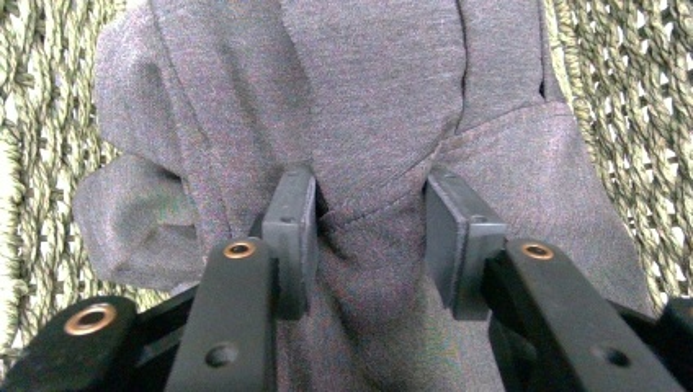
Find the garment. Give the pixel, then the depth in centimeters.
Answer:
(368, 97), 11.0 centimeters

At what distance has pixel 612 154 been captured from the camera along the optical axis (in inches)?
6.47

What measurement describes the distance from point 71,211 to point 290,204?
0.130 meters

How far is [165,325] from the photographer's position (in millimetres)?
67

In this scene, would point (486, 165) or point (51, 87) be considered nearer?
point (486, 165)

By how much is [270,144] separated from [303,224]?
34 millimetres

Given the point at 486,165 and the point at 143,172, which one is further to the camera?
the point at 143,172

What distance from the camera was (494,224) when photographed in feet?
0.244

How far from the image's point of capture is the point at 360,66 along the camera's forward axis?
0.353 ft

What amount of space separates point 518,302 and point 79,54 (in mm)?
212

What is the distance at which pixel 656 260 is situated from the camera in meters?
0.144

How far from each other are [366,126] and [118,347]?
0.274 ft

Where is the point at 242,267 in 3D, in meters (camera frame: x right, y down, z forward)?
(-0.020, 0.013, 0.067)

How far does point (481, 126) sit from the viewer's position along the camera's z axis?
0.345ft

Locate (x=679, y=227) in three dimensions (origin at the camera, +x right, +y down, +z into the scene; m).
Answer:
(0.126, 0.012, 0.133)

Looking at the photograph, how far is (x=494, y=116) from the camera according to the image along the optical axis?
10.6 centimetres

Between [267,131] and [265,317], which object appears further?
[267,131]

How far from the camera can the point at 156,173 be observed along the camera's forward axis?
0.138 metres
